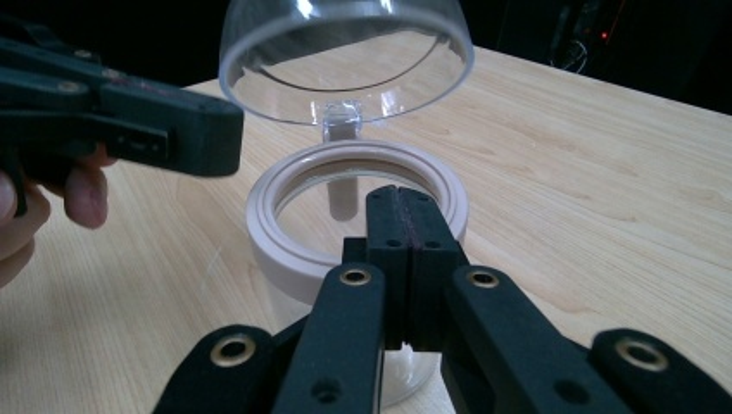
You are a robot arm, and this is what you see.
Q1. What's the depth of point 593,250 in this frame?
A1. Looks like 9.3 inches.

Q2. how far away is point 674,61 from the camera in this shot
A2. About 47.9 inches.

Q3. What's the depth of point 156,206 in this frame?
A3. Depth: 11.1 inches.

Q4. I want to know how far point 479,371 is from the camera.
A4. The depth is 2.5 inches.

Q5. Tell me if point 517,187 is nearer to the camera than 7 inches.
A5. no

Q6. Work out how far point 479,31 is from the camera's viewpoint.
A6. Point 479,31 sits about 56.1 inches away.

